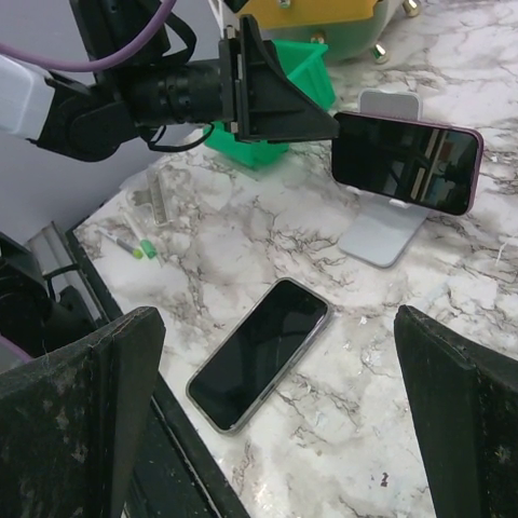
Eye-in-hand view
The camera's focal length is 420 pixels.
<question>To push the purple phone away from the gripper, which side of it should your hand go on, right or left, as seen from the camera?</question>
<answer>left</answer>
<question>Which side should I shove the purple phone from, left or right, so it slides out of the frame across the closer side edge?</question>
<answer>left</answer>
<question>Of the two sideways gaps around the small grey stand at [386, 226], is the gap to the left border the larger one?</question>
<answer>yes</answer>
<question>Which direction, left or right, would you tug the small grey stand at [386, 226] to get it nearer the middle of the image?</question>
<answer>left</answer>
